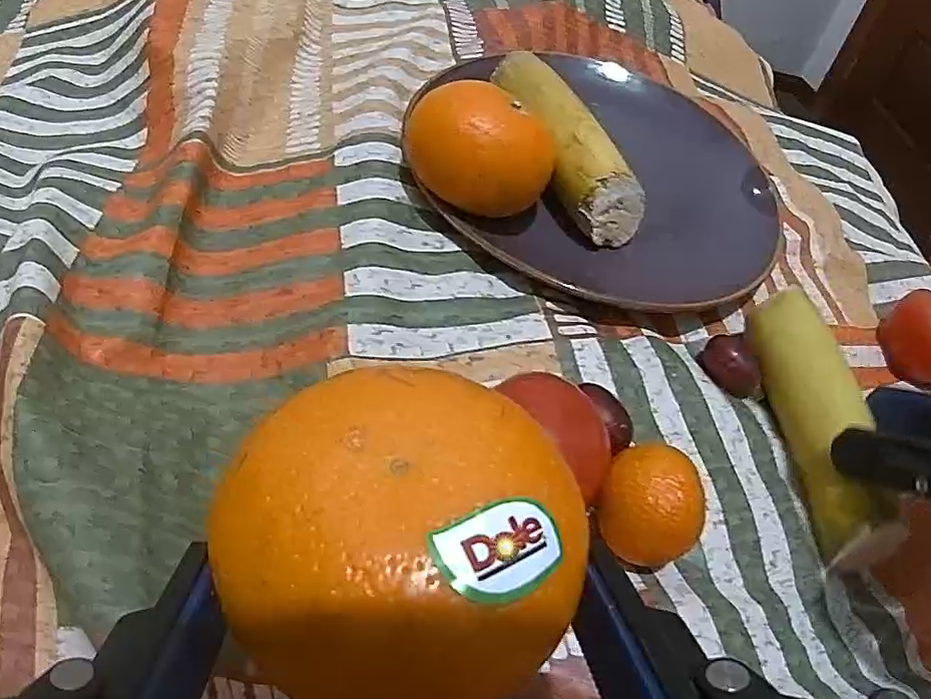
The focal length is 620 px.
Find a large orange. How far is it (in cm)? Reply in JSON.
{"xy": [359, 508], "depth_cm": 8.7}
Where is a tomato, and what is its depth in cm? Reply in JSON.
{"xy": [921, 337], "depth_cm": 23.4}
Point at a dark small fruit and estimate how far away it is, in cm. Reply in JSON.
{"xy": [727, 359], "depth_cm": 21.5}
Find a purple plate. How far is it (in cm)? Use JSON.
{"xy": [704, 246], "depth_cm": 25.8}
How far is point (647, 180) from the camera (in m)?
0.283
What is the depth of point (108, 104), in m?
0.286
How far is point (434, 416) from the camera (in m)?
0.097
